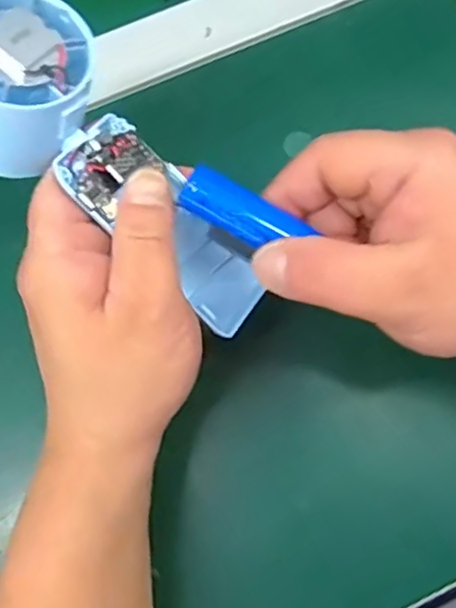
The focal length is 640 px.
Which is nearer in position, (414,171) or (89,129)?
(414,171)

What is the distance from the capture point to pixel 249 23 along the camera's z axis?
0.354 meters

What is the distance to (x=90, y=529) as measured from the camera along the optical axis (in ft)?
0.791

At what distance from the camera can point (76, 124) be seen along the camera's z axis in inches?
9.71

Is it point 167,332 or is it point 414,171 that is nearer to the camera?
point 414,171

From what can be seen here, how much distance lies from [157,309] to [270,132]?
0.160 m

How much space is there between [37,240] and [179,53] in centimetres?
16.5

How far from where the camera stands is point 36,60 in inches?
8.70

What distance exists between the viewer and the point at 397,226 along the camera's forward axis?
0.214 meters

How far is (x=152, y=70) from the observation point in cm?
33.7

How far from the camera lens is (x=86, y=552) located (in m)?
0.241

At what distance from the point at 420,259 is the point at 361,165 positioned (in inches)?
1.52

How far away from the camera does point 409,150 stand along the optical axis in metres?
0.212

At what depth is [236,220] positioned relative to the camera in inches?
9.22

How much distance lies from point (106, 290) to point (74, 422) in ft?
0.168

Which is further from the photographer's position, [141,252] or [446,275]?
[141,252]

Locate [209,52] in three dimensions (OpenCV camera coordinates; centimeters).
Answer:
(-1.0, -14.2, 34.6)

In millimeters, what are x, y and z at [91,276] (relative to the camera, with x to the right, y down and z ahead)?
(-49, -11, 230)

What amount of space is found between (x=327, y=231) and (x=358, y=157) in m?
0.037

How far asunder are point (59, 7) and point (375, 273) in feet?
0.504

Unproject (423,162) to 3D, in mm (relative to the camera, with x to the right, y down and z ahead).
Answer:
(66, -48, 210)
